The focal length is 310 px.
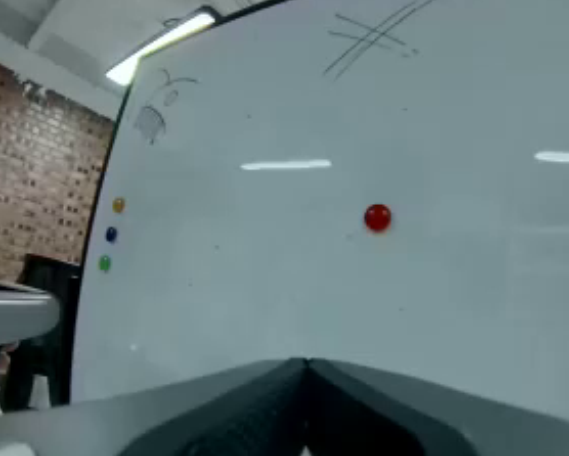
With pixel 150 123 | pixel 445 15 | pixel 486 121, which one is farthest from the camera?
pixel 150 123

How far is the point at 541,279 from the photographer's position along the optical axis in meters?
0.241

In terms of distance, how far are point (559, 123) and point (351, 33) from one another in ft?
1.043

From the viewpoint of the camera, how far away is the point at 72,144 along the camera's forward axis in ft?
7.883

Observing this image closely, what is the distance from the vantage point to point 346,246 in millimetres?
350

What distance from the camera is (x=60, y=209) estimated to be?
91.70 inches

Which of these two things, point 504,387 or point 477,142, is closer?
point 504,387

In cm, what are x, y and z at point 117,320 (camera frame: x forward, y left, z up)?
(52.8, 30.4, -17.0)

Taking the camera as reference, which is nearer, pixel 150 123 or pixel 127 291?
pixel 127 291

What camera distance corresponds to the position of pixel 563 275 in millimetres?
230

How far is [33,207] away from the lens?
2.150 meters

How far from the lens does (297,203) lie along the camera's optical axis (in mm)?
393

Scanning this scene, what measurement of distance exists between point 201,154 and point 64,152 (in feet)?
8.550

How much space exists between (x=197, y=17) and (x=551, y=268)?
187.9cm

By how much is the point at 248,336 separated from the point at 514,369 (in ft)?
0.987

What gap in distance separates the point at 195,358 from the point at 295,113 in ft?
1.246

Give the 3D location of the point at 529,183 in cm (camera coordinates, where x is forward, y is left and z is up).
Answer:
(26.2, -25.2, 4.3)

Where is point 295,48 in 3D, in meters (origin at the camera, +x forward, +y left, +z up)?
(0.459, -0.015, 0.296)

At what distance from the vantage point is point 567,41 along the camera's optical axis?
0.827 ft

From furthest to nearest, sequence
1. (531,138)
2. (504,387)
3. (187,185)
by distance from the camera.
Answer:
(187,185) > (531,138) > (504,387)

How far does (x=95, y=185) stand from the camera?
257.6 centimetres

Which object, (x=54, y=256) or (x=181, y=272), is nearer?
(x=181, y=272)

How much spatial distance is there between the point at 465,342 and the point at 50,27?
299.5cm
